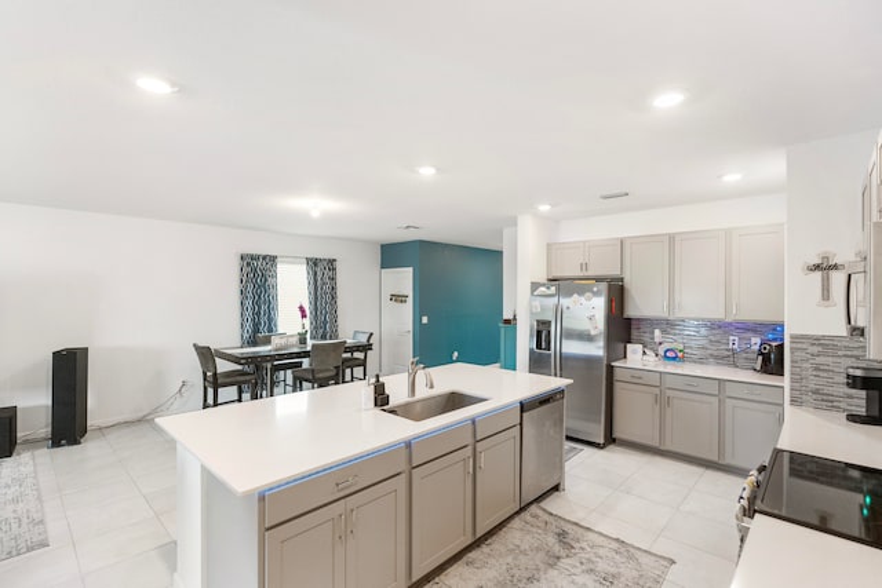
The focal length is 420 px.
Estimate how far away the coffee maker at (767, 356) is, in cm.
366.4
